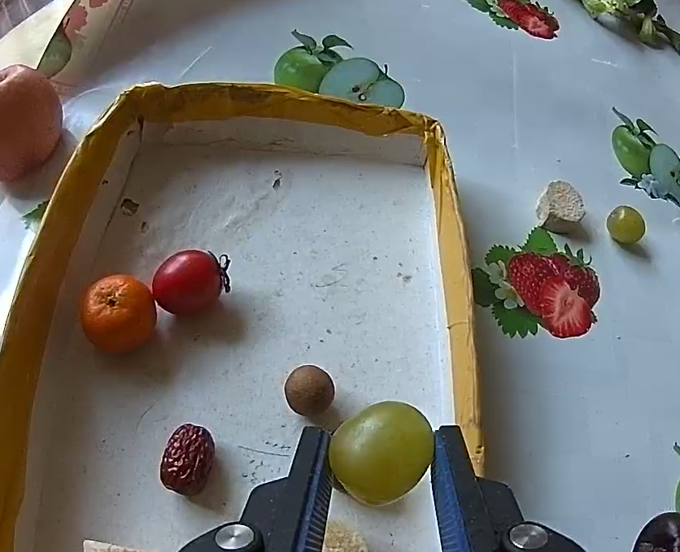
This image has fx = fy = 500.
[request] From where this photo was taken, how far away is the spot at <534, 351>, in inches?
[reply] Approximately 9.6in
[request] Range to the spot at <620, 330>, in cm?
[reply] Approximately 25.4cm
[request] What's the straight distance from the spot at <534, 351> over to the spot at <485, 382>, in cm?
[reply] Approximately 3.5cm
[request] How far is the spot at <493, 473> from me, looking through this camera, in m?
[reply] Approximately 0.205m
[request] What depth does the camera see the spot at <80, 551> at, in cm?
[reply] Approximately 16.7cm
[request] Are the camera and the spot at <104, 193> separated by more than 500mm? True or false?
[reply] False
